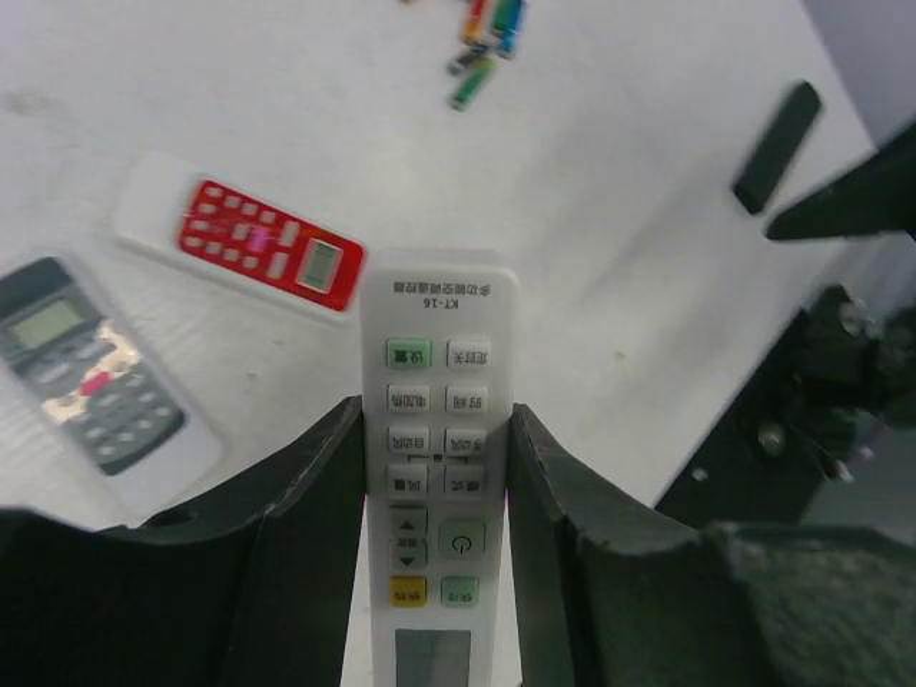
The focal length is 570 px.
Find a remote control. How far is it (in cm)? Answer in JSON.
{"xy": [179, 215], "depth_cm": 28.3}
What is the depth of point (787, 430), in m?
0.488
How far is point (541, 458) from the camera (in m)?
0.102
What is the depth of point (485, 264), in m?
0.124
